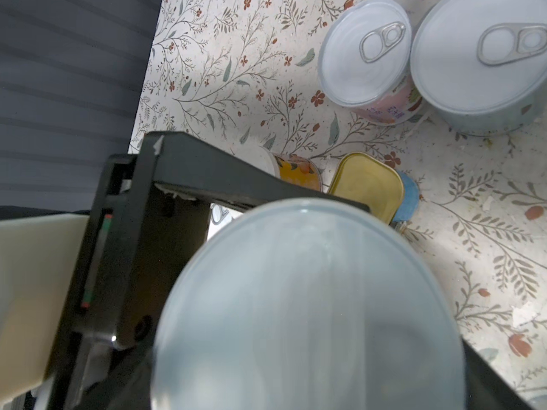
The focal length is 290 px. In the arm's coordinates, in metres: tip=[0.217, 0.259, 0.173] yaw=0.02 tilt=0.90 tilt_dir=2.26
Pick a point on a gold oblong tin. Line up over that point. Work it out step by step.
Gold oblong tin: at (368, 181)
Going straight down, the gripper lands at: (302, 329)
Gap right in the picture ≈ -0.027 m, ignoring height (the point only appears right of the landing spot because of the viewpoint)
Gap up in the picture ≈ 0.061 m
Picture right, in the arm's axes = (cos(yaw), sin(yaw)) = (cos(0.02), sin(0.02)) = (1.000, 0.020)
Picture up, in the arm's axes = (-sin(yaw), cos(yaw)) = (-0.020, 1.000)
Move = gap right × picture right + gap up × picture up = -0.027 × (1.000, 0.020) + 0.061 × (-0.020, 1.000) = (-0.028, 0.060) m
New position = tip + move = (0.217, 0.259) + (-0.028, 0.060) = (0.189, 0.319) m
Length of the move = √((-0.028)² + 0.060²) = 0.066 m
Already lined up (within 0.02 m)? 0.066 ≥ 0.02, so no
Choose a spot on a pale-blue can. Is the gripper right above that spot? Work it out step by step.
Pale-blue can: at (486, 46)
Going straight down, the gripper lands at: (302, 329)
Gap right in the picture ≈ 0.056 m
Gap up in the picture ≈ 0.123 m
Picture right, in the arm's axes = (cos(yaw), sin(yaw)) = (cos(0.02), sin(0.02)) = (1.000, 0.020)
Picture up, in the arm's axes = (-sin(yaw), cos(yaw)) = (-0.020, 1.000)
Move = gap right × picture right + gap up × picture up = 0.056 × (1.000, 0.020) + 0.123 × (-0.020, 1.000) = (0.054, 0.124) m
New position = tip + move = (0.217, 0.259) + (0.054, 0.124) = (0.271, 0.383) m
Length of the move = √(0.054² + 0.124²) = 0.135 m
Lined up (within 0.02 m)? 0.135 ≥ 0.02, so no
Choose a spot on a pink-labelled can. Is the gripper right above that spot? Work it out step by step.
Pink-labelled can: at (363, 55)
Going straight down, the gripper lands at: (302, 329)
Gap right in the picture ≈ -0.018 m, ignoring height (the point only appears right of the landing spot because of the viewpoint)
Gap up in the picture ≈ 0.144 m
Picture right, in the arm's axes = (cos(yaw), sin(yaw)) = (cos(0.02), sin(0.02)) = (1.000, 0.020)
Picture up, in the arm's axes = (-sin(yaw), cos(yaw)) = (-0.020, 1.000)
Move = gap right × picture right + gap up × picture up = -0.018 × (1.000, 0.020) + 0.144 × (-0.020, 1.000) = (-0.021, 0.144) m
New position = tip + move = (0.217, 0.259) + (-0.021, 0.144) = (0.196, 0.403) m
Length of the move = √((-0.021)² + 0.144²) = 0.146 m
Lined up (within 0.02 m)? 0.146 ≥ 0.02, so no
